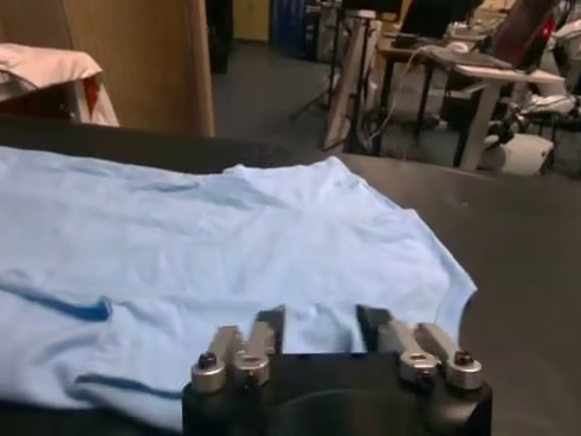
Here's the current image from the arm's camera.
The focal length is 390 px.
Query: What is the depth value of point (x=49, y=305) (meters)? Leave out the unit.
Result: 0.268
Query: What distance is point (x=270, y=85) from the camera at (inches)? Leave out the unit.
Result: 170.1
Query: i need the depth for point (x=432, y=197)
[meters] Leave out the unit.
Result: 0.462
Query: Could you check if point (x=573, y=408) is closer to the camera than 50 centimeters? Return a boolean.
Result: True
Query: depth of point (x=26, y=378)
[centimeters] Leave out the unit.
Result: 22.0
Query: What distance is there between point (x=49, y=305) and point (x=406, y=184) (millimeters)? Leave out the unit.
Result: 393
